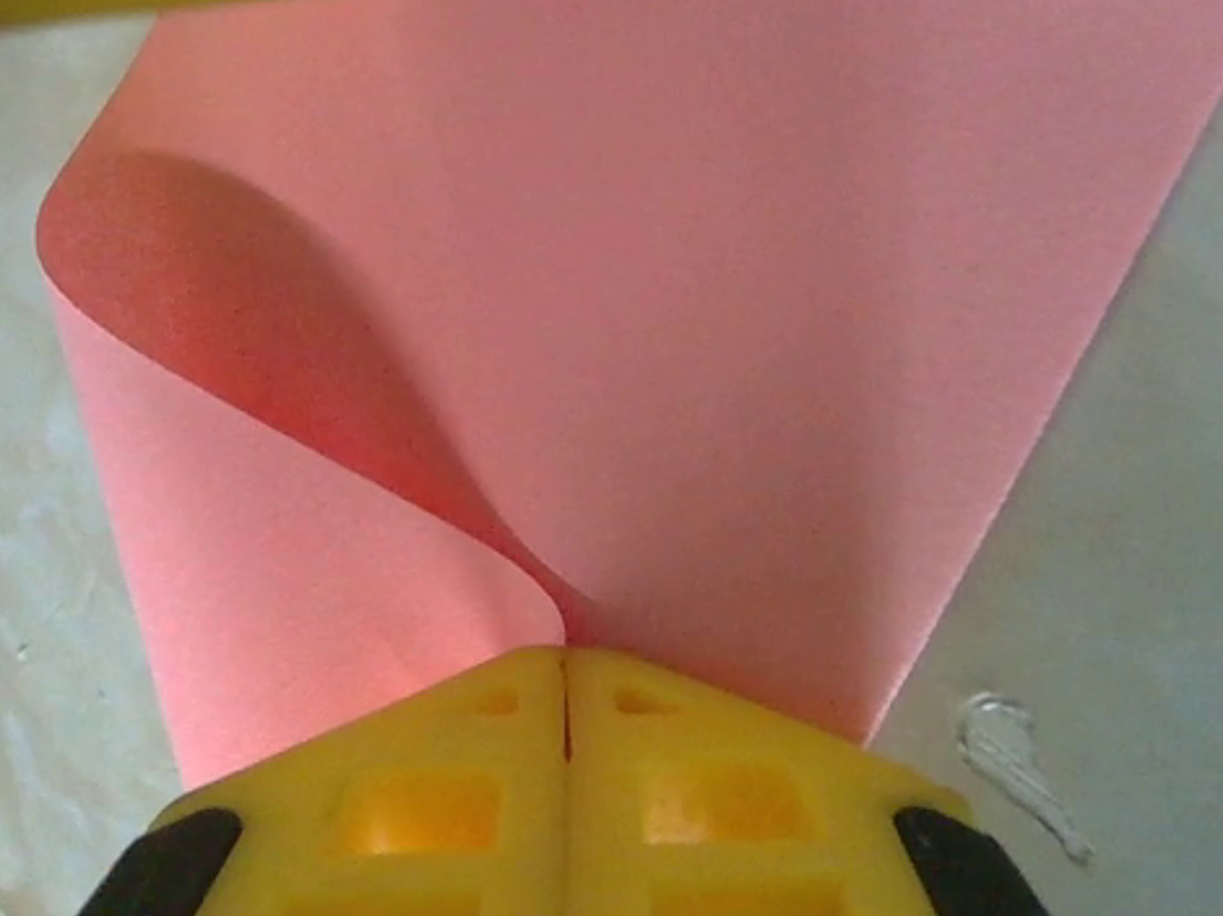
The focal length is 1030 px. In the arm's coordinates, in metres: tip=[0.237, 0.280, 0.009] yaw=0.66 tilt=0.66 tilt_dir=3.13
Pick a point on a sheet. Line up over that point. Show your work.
Sheet: pixel (766, 201)
Going straight down, the gripper lands at: (574, 695)
Error right in the image ≈ 0.019 m
Error up in the image ≈ 0.045 m
Image right, in the arm's axes = (cos(yaw), sin(yaw)) = (cos(0.66), sin(0.66)) = (0.790, 0.613)
Image up, in the arm's axes = (-sin(yaw), cos(yaw)) = (-0.613, 0.790)
Move = error right × image right + error up × image up = 0.019 × (0.790, 0.613) + 0.045 × (-0.613, 0.790) = (-0.013, 0.047) m
Goal = tip + move = (0.237, 0.280) + (-0.013, 0.047) = (0.224, 0.327) m
Length of the move = √((-0.013)² + 0.047²) = 0.049 m
Lined up to begin with (within 0.02 m)? 0.049 ≥ 0.02, so no
